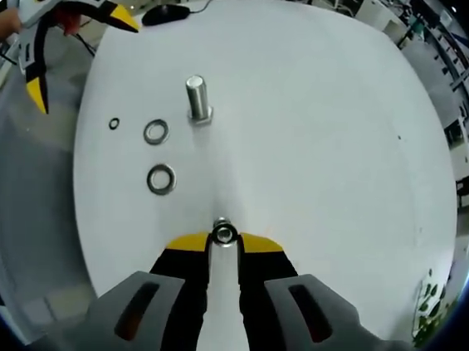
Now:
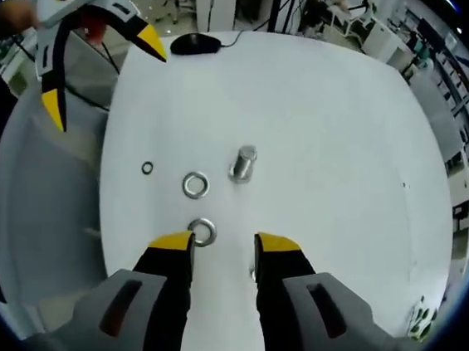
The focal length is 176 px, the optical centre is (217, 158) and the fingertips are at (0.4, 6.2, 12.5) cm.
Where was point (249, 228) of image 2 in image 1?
[211, 177]
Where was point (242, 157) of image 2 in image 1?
[189, 87]
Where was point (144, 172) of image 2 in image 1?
[111, 128]
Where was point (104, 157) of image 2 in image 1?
[79, 125]
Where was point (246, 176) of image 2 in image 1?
[206, 116]
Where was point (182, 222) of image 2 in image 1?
[142, 172]
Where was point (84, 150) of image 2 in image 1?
[63, 125]
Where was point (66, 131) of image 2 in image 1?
[48, 113]
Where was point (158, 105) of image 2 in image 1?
[128, 70]
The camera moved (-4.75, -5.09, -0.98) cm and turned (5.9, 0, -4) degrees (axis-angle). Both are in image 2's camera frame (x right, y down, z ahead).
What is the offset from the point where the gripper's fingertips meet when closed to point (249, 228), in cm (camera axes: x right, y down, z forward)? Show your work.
Match in image 1: (211, 177)
Lens distortion: small
Without the rotation = (211, 177) rotated by (-5.9, 0, 4) degrees = (209, 195)
Shift in x = 209 - 249 = -40 px
Pixels from centre = 209 - 217 = -8 px
Depth = (focal length * move right - pixels from centre * move ahead) / shift = (176 * (-4.75) - (-8) * (-0.98)) / (-40) = (-836 - 7.84) / (-40) = -843.84 / (-40) = 21.1 cm
Right of the camera ~ 4.1 cm
Down from the camera ~ 9.1 cm
Offset = (right, down, depth) - fingertips = (4.1, 9.1, 21.1) - (0.4, 6.2, 12.5) = (3.7, 2.9, 8.6) cm
Would the fingertips close on that exact spot? no
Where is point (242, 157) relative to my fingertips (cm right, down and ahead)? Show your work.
Match in image 1: (189, 87)
Lens distortion: too large to triangulate
Estimated depth ~ 17.1 cm
Right of the camera = (x - centre x) * depth / focal length = (242 - 217) * 17.1 / 176 = 2.4 cm
Down from the camera = (y - centre y) * depth / focal length = (157 - 158) * 17.1 / 176 = -0.1 cm
Offset = (right, down, depth) - fingertips = (2.4, -0.1, 17.1) - (0.4, 6.2, 12.5) = (2.0, -6.3, 4.6) cm
Would the fingertips close on that exact spot? no
